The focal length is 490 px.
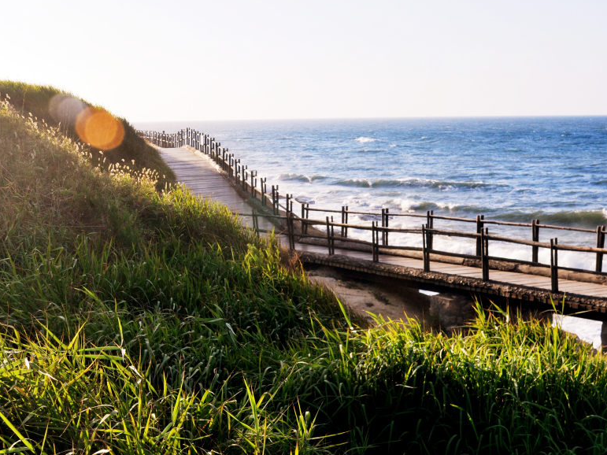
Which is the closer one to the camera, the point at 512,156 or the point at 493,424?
the point at 493,424

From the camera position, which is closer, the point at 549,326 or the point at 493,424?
the point at 493,424

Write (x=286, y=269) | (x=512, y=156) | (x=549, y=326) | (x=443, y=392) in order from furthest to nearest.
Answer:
(x=512, y=156) > (x=286, y=269) > (x=549, y=326) > (x=443, y=392)

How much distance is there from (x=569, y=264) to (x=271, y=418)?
2039cm

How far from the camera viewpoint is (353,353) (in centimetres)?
439

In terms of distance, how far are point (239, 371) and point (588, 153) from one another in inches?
3043

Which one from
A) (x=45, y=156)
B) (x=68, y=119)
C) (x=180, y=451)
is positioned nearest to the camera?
(x=180, y=451)

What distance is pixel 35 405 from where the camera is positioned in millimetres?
3094

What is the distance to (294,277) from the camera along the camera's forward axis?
6.54 m

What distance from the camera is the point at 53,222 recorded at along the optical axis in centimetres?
668

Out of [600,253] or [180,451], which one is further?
[600,253]

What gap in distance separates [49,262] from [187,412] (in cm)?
293

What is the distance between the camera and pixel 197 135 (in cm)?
3730

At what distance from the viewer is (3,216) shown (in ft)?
20.7

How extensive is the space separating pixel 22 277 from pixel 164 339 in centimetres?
207

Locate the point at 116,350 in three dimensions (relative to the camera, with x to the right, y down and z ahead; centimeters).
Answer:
(-162, 107, 423)

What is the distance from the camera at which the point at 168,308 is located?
5358 millimetres

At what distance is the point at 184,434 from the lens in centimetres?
330

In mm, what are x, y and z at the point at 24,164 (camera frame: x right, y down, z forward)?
(-4266, -968, 7488)

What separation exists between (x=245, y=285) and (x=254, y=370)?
1.90 m

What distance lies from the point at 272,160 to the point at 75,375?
74.7 meters

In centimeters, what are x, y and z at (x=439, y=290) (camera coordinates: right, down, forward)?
(286, 132, 1033)

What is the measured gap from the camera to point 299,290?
6346 millimetres
